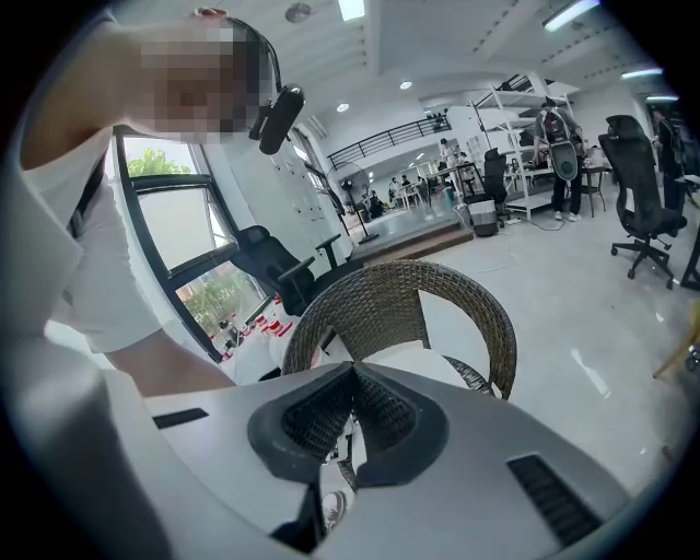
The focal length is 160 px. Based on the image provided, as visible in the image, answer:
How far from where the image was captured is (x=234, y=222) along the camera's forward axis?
4.775 feet

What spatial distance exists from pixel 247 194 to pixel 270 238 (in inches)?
22.77

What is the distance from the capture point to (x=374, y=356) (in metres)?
0.51

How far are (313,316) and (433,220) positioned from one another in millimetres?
2861

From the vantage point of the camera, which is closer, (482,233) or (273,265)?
(273,265)

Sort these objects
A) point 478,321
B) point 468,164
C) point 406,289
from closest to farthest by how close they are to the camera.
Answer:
point 478,321
point 406,289
point 468,164

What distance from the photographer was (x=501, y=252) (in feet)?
4.39

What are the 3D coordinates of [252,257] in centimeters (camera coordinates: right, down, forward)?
(-72.1, -15.9, 103.9)

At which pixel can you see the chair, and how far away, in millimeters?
(405, 301), 460 millimeters

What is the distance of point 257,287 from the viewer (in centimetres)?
169.9

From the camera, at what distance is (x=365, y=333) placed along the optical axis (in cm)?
49.8

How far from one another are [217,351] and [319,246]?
1.11 m

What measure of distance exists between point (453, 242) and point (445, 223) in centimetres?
53.6

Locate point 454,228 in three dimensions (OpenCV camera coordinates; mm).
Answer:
(1463, -769, 2148)

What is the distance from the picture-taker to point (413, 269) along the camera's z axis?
1.403 ft

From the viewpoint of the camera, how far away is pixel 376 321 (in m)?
0.49

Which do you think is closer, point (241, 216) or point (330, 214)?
point (241, 216)

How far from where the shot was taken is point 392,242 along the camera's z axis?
2469 millimetres
